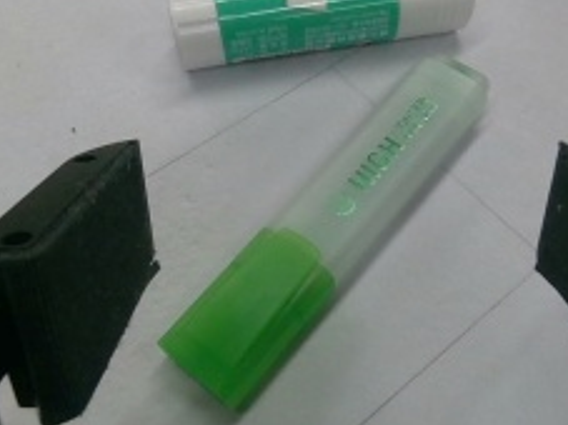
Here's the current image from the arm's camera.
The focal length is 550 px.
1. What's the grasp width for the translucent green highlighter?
roughly 2.4 centimeters
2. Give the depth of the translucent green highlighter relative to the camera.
Maybe 12.7 centimeters.
